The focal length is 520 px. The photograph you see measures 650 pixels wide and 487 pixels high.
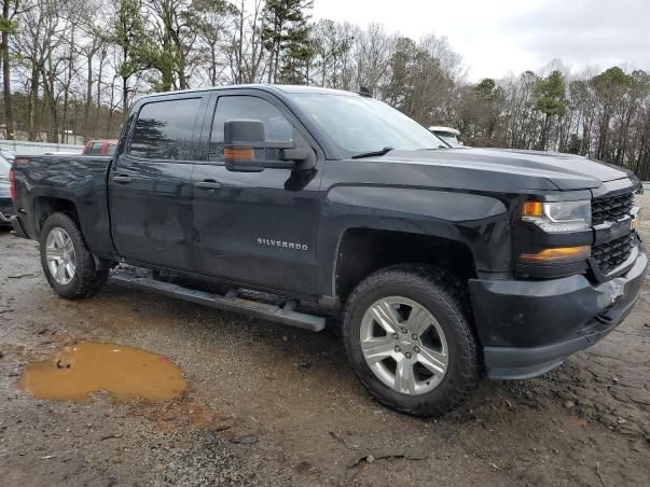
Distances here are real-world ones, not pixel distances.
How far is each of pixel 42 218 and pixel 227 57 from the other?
37128mm

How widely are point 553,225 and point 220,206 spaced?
2.18 m

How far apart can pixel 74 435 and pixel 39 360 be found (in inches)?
49.4

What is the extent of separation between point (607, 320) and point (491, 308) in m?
0.77

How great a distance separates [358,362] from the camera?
10.3 ft

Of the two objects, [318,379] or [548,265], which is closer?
[548,265]

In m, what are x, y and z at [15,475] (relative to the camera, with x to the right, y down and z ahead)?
(-1.43, 1.07, 2.41)

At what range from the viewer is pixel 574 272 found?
2.60 m

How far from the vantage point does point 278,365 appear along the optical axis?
12.3 ft

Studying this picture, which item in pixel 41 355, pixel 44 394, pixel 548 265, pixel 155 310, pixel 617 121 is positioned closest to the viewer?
pixel 548 265

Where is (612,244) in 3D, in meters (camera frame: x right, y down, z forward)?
(1.64, 0.00, 2.95)

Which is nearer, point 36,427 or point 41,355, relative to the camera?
point 36,427

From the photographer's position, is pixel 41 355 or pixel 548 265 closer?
pixel 548 265

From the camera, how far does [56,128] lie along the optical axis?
1484 inches

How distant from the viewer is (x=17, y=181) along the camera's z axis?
544cm

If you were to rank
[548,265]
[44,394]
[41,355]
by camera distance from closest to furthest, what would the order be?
[548,265] < [44,394] < [41,355]

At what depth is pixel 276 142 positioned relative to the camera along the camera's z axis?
10.2 feet

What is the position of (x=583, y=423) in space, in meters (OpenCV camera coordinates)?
(1.46, 1.02, 2.94)

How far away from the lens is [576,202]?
102 inches

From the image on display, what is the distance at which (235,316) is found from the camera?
4773 millimetres

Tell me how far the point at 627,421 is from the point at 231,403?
230cm

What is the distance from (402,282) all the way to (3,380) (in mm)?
2666

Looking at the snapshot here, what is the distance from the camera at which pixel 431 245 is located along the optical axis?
303cm
